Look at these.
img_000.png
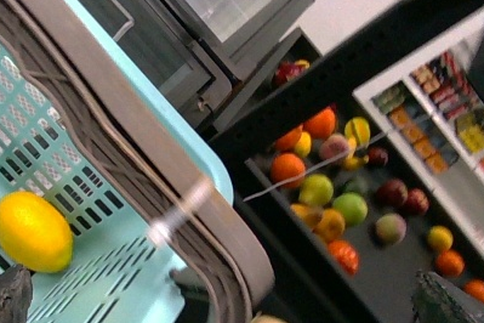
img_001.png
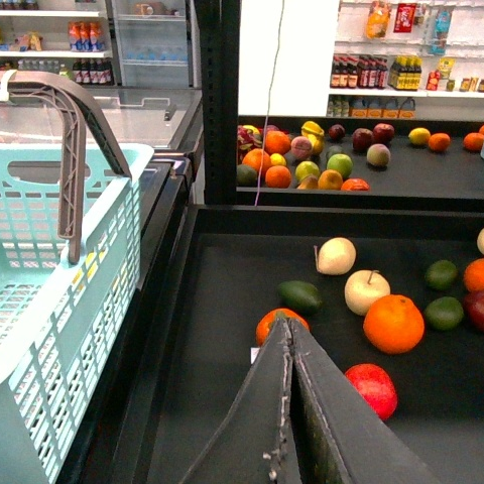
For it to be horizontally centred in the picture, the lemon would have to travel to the left.
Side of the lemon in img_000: left.
